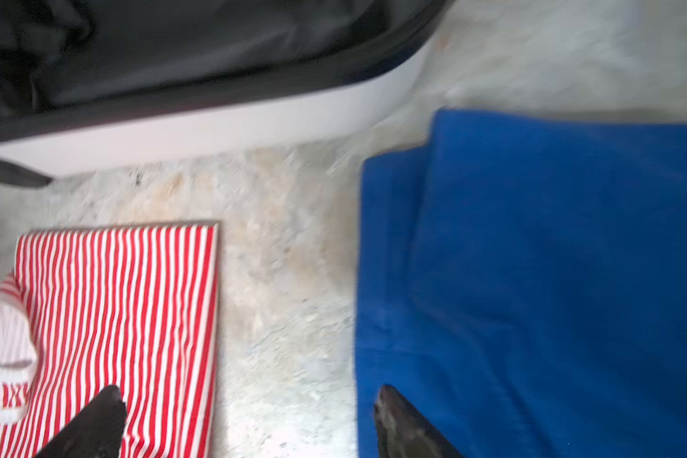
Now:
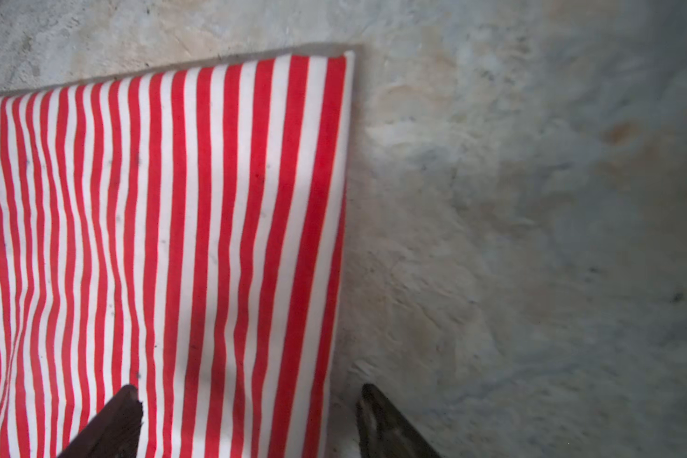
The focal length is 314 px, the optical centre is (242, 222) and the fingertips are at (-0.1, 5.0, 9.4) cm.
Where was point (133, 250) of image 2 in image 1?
[137, 301]
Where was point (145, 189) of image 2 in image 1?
[145, 274]
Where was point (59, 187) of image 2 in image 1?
[101, 271]
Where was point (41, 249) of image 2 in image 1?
[88, 302]
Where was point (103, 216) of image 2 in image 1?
[125, 287]
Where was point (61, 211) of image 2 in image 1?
[100, 282]
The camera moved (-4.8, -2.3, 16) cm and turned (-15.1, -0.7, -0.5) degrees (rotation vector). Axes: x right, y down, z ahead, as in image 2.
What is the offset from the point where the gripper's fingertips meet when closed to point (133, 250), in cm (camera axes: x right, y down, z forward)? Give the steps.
Same point in image 1: (137, 301)
Lens distortion: small, but non-square pixels can throw off triangulation
Depth by eye ≈ 12.2 cm
Right of the camera = (x - centre x) * depth / focal length = (133 - 242) * 12.2 / 314 = -4.2 cm
Down from the camera = (y - centre y) * depth / focal length = (250 - 222) * 12.2 / 314 = 1.1 cm
Offset = (right, down, depth) - fingertips = (-4.2, 1.1, 12.2) - (-0.1, 5.0, 9.4) = (-4.1, -3.9, 2.8) cm
If I closed now, would that point be between the fingertips? no
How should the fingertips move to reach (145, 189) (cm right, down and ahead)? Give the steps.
Same point in image 1: (145, 274)
Lens distortion: small
With the camera's turn undone = (145, 274) rotated by (15.1, 0.7, 0.5) degrees = (150, 190)
Disparity in x = 150 - 145 = 5 px, too small to triangulate
Depth by eye ≈ 11.8 cm
Right of the camera = (x - centre x) * depth / focal length = (145 - 242) * 11.8 / 314 = -3.6 cm
Down from the camera = (y - centre y) * depth / focal length = (189 - 222) * 11.8 / 314 = -1.2 cm
Offset = (right, down, depth) - fingertips = (-3.6, -1.2, 11.8) - (-0.1, 5.0, 9.4) = (-3.5, -6.2, 2.4) cm
If I closed now, would that point be between the fingertips? no
